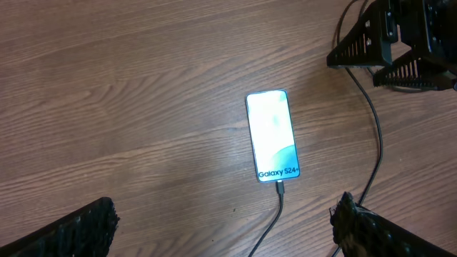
> How far forward must the end effector still travel before its fingertips draw even with the phone at column 267, row 103 (centimetres)? No need to be exact. Write numbers in words.
Thirty-two centimetres.
> Please check if the fingers are aligned to the phone at column 267, row 103 within 4.1 centimetres.
No.
